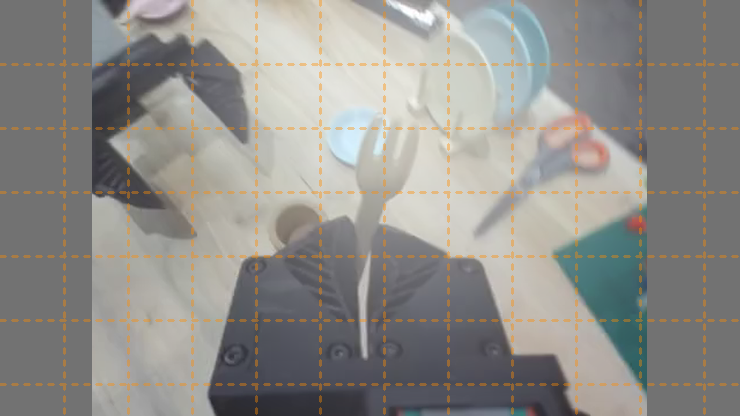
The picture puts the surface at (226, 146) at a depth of 50.1 cm.
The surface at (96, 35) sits 35.1 cm from the camera.
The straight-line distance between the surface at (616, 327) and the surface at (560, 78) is 129.7 cm.
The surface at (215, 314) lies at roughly 42.1 cm from the camera.
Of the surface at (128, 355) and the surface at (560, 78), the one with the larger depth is the surface at (560, 78).
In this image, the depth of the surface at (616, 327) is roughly 41.6 cm.
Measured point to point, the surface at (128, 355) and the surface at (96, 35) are 29.4 cm apart.
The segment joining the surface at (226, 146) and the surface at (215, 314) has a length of 19.9 cm.
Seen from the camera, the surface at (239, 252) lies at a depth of 44.8 cm.
